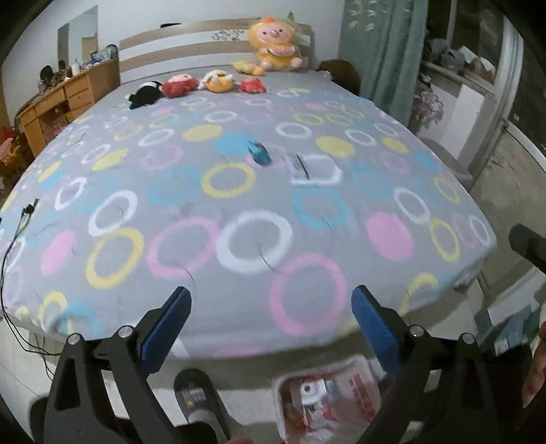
the surface at <342, 187> depth ... 384 mm
the surface at <358, 241> ↔ the surface at <342, 187> distance ... 131 mm
depth at the surface at <358, 241> ... 299 mm
depth reading for the surface at <95, 225> ... 273 mm
the surface at <196, 387> depth estimate ... 429 mm
d(the surface at <262, 313>, the surface at <196, 387>) ... 438 mm
the surface at <153, 241> camera depth ... 269 mm
